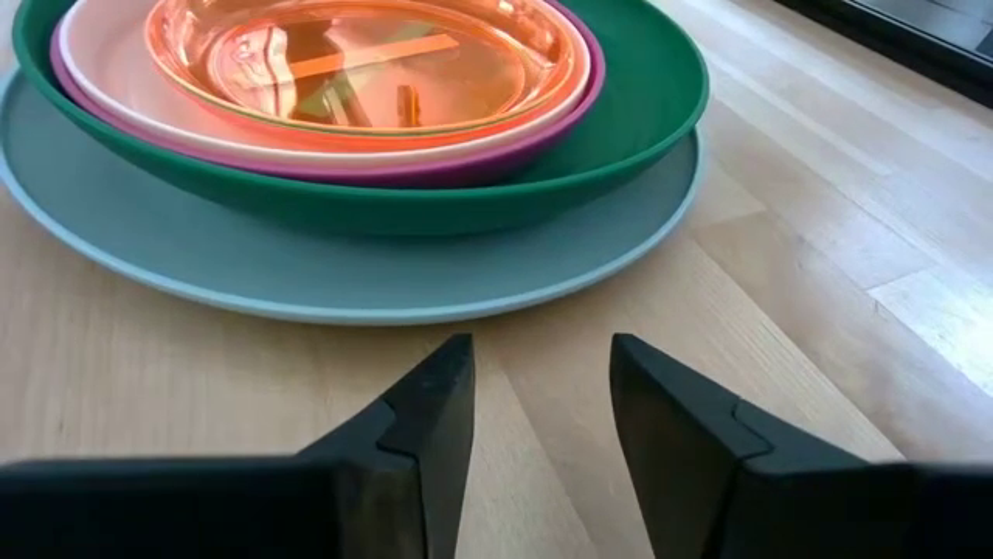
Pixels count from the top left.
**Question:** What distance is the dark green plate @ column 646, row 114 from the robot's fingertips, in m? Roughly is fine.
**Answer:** I'd put it at 0.14m.

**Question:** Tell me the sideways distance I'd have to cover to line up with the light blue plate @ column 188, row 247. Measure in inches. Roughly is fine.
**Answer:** Approximately 4in left.

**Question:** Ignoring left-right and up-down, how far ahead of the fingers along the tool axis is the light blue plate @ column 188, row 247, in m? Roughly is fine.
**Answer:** Estimated 0.05m.

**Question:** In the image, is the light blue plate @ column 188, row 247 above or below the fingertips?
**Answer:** In the image, the light blue plate @ column 188, row 247 is above the fingertips.

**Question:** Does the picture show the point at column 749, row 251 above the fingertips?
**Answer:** Yes.

